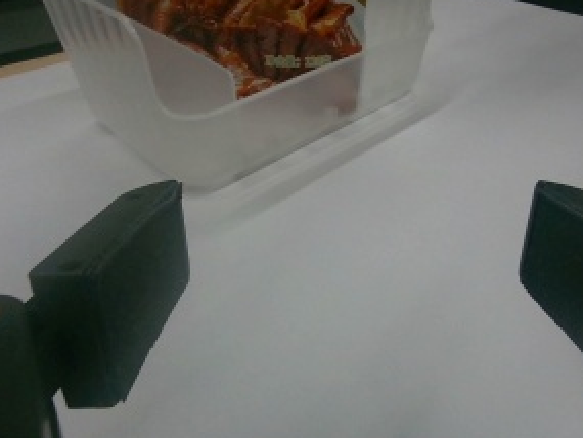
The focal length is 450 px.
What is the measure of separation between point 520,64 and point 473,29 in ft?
0.334

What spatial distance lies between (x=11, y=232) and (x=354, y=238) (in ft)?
0.555

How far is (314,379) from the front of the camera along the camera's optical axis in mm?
164

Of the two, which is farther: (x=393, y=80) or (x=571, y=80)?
(x=571, y=80)

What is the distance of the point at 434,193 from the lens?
252 mm

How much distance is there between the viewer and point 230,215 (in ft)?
0.778

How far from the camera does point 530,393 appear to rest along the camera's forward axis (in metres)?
0.158

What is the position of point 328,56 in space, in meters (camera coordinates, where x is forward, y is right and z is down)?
(0.288, 0.024, -0.106)

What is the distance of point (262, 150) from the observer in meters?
0.260

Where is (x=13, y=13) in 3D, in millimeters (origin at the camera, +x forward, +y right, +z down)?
(1497, -891, -662)

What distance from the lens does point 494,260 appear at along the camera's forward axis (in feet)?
0.691

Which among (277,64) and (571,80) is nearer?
(277,64)

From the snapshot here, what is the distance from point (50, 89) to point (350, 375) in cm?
32.3

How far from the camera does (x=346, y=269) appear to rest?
0.207 metres

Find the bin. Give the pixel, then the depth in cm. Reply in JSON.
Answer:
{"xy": [232, 117], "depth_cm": 23.0}

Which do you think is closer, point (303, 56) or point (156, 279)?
point (156, 279)

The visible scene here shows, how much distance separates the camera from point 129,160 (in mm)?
278

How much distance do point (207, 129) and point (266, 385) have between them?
128 millimetres
